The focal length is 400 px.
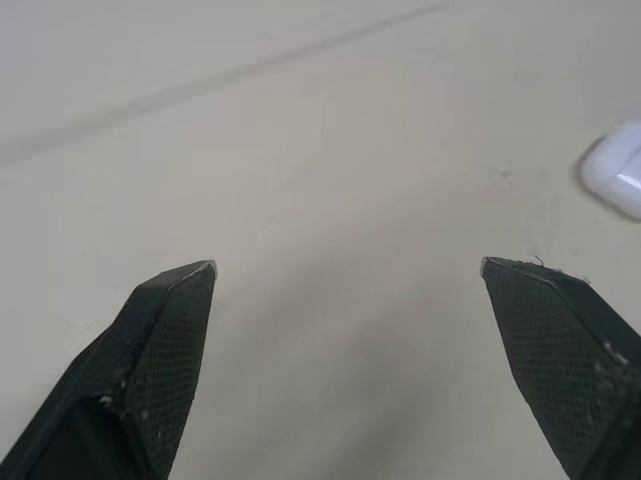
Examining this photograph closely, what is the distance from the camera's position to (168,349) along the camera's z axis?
7.0cm

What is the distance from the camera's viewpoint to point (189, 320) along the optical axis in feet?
0.26

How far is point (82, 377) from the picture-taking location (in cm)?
5.8

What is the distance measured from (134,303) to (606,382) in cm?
7.9

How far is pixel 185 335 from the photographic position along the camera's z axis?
7.7 centimetres

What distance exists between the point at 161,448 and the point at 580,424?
0.232 feet

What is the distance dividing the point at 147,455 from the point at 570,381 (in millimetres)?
72

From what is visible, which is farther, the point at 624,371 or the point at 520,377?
the point at 520,377

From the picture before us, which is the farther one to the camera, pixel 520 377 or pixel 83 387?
pixel 520 377

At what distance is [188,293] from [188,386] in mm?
19

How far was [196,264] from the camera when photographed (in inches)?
3.70

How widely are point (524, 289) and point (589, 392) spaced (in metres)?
0.02

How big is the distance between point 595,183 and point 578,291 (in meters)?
0.17

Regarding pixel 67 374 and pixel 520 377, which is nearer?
pixel 67 374

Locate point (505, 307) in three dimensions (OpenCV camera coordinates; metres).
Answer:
(0.042, 0.015, 0.089)

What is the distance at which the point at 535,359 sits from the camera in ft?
0.25

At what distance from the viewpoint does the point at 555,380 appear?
7.0 cm

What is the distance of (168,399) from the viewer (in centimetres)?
7.0

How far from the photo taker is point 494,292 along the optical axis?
0.10m

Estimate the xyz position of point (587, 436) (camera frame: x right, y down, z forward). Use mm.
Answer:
(43, 32, 62)

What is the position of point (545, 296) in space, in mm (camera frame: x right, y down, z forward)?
(42, 11, 74)
